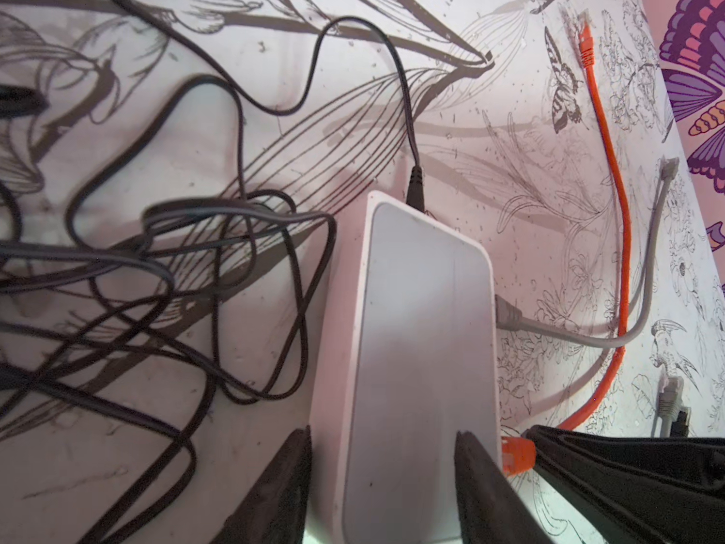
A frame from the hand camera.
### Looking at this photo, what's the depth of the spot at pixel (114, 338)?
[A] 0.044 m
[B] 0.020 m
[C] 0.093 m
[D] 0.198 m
[C]

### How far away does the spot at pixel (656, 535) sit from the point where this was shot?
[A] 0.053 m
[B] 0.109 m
[B]

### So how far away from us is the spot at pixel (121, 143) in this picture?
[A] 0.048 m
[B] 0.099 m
[B]

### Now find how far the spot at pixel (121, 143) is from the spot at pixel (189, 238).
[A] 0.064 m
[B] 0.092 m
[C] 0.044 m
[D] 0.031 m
[D]

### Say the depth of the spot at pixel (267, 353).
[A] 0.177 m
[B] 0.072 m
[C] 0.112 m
[C]

